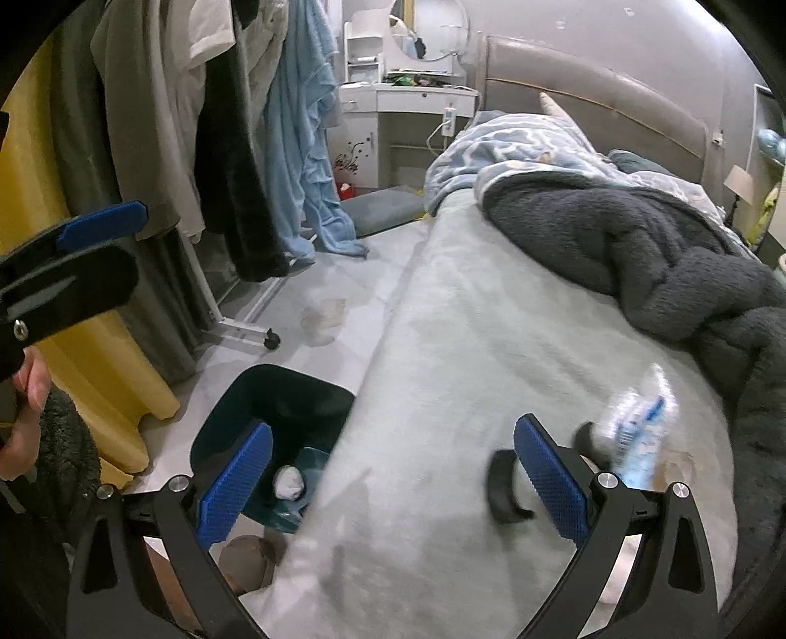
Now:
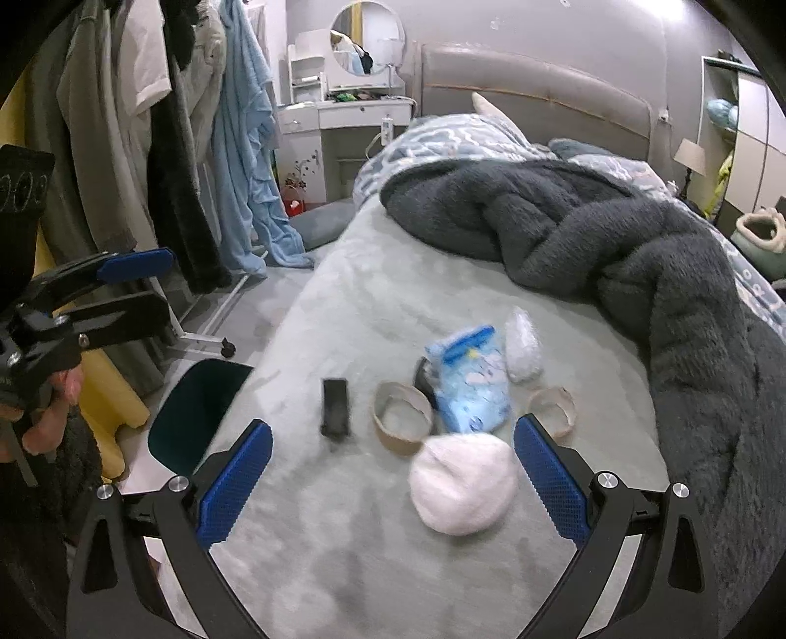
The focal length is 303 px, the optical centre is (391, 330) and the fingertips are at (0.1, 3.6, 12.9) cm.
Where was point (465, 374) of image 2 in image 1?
[637, 447]
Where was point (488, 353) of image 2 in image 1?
[656, 424]
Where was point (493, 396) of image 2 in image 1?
[647, 465]
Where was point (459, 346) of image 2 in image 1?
[643, 421]
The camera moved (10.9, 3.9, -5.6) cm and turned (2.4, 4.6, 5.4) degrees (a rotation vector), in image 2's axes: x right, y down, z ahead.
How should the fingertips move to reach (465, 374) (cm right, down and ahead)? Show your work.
Same point in image 1: (637, 447)
Lens distortion: too large to triangulate
Estimated depth ~ 20.8 cm
Right of the camera = (x - centre x) * depth / focal length = (465 - 391) * 20.8 / 303 = 5.1 cm
Down from the camera = (y - centre y) * depth / focal length = (374 - 330) * 20.8 / 303 = 3.0 cm
From the fingertips = (right, down, depth) - fingertips = (5.1, 3.0, 20.8) - (0.1, 3.6, 12.9) = (5.0, -0.6, 7.9) cm
Would closing now pinch that exact spot? no
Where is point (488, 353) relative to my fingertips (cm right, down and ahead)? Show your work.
Same point in image 1: (656, 424)
Lens distortion: too large to triangulate
Estimated depth ~ 21.2 cm
Right of the camera ~ 7.0 cm
Down from the camera ~ 1.7 cm
From the fingertips = (right, down, depth) - fingertips = (7.0, 1.7, 21.2) - (0.1, 3.6, 12.9) = (6.9, -1.9, 8.3) cm
Would closing now pinch that exact spot? no
